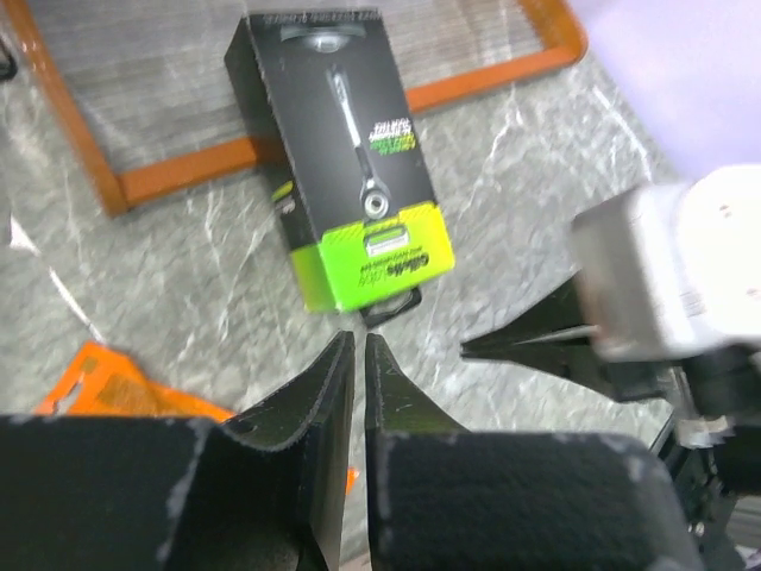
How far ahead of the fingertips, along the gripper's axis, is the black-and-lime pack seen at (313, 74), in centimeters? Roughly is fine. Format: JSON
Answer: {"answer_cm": 20}
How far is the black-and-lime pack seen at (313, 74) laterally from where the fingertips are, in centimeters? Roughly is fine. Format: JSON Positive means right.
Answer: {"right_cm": -4}
